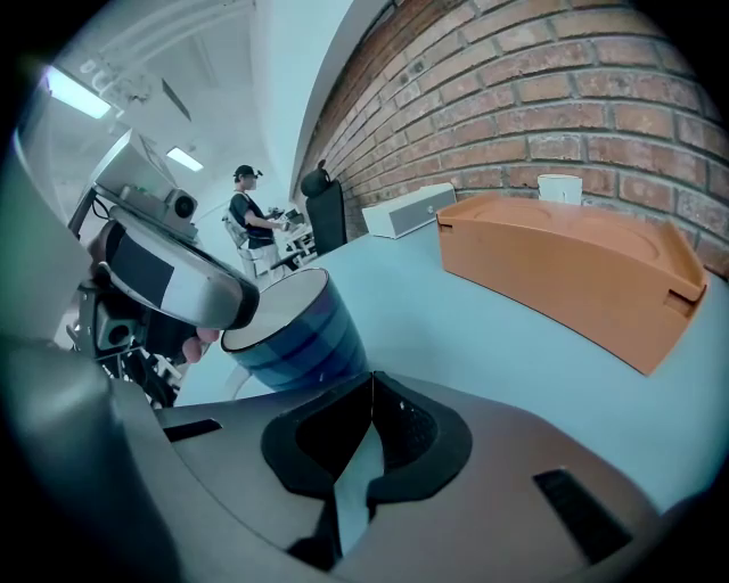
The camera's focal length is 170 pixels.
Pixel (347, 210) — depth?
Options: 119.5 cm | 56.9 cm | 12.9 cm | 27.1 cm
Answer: 119.5 cm
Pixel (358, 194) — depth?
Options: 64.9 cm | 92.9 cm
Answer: 92.9 cm
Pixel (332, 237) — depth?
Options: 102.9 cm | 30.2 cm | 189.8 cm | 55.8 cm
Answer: 102.9 cm
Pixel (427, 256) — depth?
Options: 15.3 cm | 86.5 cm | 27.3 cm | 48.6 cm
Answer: 27.3 cm
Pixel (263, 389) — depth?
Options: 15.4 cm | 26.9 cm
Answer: 15.4 cm
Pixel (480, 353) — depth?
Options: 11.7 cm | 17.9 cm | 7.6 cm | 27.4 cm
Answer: 11.7 cm
